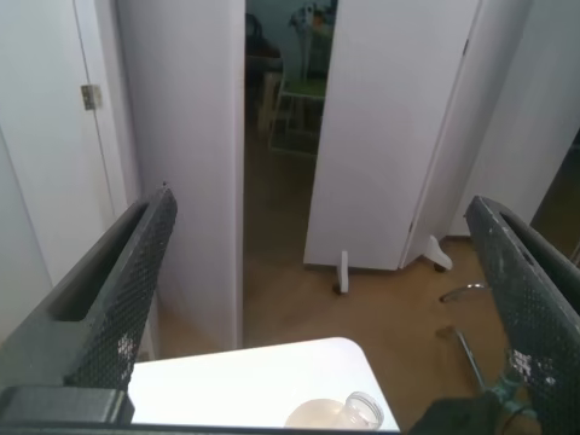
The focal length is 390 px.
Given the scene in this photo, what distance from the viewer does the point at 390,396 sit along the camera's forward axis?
46.23 inches

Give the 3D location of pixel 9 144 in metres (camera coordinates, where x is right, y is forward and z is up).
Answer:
(-0.683, 0.943, 0.177)

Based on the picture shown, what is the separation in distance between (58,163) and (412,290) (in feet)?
4.268

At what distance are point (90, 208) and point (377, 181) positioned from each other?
932mm

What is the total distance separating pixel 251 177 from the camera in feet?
7.499

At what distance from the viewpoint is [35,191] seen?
3.289 feet

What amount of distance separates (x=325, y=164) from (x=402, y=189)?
30.2cm

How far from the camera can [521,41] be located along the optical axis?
142.0 centimetres

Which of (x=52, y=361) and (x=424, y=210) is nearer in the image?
(x=52, y=361)

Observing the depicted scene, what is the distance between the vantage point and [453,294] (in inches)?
60.66

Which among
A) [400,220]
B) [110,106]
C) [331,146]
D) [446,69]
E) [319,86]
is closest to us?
[110,106]

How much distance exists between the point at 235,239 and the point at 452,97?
2.619ft

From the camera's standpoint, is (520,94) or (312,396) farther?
(520,94)

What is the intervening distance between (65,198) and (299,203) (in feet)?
4.141

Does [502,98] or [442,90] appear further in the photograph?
[502,98]

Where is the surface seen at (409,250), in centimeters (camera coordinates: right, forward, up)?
(48.4, 159.8, -13.6)

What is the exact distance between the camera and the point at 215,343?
130.6 cm

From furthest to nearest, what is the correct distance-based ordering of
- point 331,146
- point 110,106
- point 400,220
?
point 400,220, point 331,146, point 110,106

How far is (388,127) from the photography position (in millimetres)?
1292

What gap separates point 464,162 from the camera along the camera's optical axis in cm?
160.2

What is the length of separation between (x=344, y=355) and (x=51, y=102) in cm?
76.8

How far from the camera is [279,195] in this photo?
7.004ft

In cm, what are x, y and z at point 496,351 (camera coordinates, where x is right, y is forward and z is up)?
(71.6, 135.3, -46.5)
